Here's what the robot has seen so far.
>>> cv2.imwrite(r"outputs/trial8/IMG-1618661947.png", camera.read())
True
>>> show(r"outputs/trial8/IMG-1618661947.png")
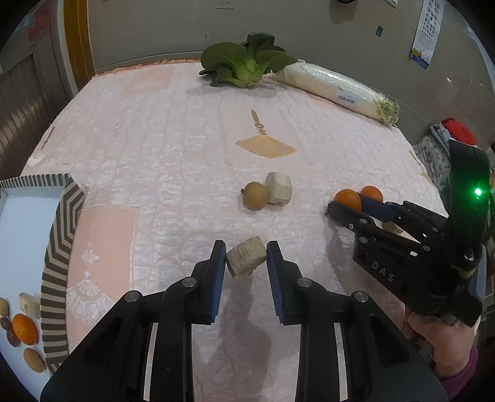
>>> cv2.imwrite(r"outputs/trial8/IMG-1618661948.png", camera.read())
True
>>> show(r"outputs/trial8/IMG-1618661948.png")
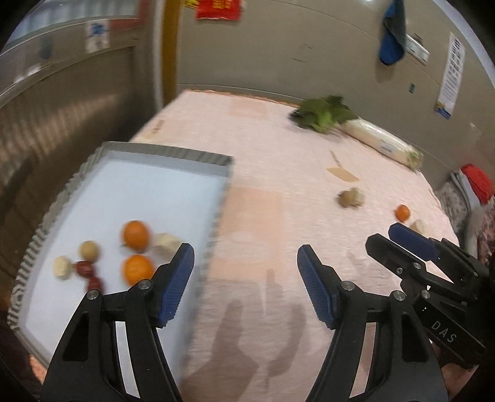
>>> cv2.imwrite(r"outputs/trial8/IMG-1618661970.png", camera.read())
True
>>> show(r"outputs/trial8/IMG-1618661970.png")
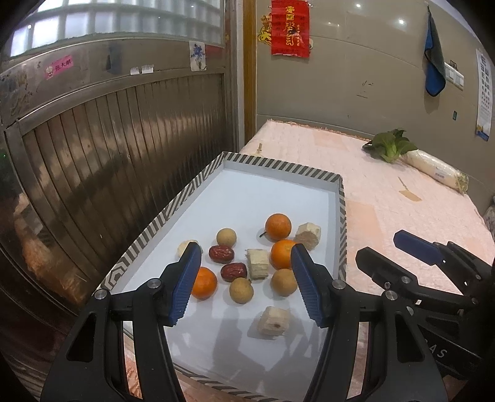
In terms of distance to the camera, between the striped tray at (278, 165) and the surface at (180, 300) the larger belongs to the striped tray at (278, 165).
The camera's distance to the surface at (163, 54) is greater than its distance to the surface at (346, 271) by 11.0 cm.
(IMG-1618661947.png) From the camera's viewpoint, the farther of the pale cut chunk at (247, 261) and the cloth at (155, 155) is the cloth.
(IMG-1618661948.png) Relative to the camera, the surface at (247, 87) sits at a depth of 66.4 cm.
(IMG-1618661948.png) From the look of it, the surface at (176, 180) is 26.0 cm from the camera.
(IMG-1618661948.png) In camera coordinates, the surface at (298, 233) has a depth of 23.2 cm.
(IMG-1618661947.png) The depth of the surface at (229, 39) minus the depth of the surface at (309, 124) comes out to 16.4 cm.
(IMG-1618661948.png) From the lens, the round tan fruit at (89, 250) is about 15.0 cm away.
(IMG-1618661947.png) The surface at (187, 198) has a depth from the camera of 17.6 cm.
